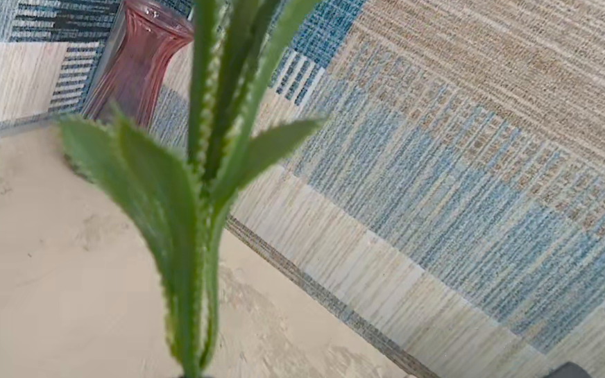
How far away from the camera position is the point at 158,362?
424 mm

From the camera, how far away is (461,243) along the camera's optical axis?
0.67m

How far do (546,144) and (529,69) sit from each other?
83 millimetres

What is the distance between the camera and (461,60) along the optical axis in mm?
606

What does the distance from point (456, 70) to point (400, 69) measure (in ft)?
0.20

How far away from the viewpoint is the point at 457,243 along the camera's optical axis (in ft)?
2.19

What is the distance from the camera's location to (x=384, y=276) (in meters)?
0.71

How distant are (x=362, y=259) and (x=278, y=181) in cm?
15.5

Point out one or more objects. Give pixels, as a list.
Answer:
- red glass vase (141, 60)

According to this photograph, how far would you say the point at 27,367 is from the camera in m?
0.34

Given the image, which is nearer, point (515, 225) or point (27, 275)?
point (27, 275)

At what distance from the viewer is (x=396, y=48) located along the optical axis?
0.62 m

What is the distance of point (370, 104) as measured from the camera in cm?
64.5

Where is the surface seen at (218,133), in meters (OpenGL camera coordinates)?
(-0.016, 0.010, -0.085)

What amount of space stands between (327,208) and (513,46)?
0.957 ft

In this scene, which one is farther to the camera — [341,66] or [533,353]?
[533,353]

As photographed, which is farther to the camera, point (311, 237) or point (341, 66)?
point (311, 237)

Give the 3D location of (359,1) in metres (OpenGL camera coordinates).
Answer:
(0.068, 0.227, -0.611)
